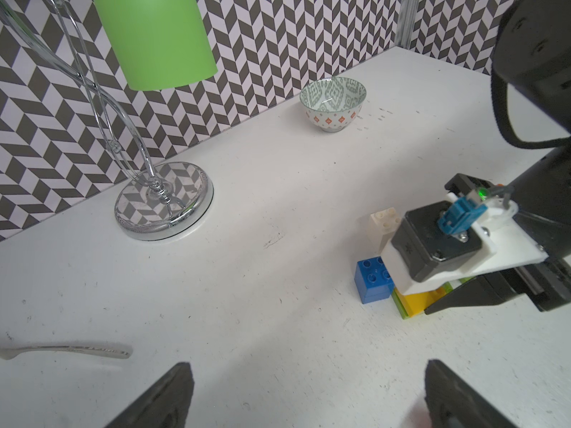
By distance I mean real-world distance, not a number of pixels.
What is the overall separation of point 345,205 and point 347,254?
0.076 metres

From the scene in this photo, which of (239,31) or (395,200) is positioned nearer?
(395,200)

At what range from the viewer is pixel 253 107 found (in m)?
0.521

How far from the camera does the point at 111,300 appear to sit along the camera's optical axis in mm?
294

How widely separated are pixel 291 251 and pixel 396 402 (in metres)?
0.176

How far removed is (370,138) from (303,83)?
0.232 metres

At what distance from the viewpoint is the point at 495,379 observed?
204 millimetres

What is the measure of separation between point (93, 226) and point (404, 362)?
44.6 cm

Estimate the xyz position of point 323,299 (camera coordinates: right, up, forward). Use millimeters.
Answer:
(43, -91, 265)

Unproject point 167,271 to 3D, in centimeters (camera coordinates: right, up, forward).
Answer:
(-15.0, -7.1, 30.9)

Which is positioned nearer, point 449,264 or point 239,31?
point 449,264

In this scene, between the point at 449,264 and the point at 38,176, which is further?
the point at 38,176

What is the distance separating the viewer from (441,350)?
0.222 m

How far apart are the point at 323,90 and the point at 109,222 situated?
418 millimetres

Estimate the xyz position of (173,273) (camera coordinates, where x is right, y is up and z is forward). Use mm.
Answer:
(-141, -73, 306)

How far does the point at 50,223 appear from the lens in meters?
0.387

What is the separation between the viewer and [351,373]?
0.219 metres

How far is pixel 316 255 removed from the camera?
299 mm

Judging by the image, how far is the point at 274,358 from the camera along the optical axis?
234 millimetres

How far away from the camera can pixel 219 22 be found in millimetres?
412

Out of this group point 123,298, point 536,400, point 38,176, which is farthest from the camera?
point 38,176

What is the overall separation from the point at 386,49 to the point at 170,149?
61.6 cm

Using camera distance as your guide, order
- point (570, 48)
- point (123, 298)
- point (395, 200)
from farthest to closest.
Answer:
point (395, 200) > point (123, 298) > point (570, 48)
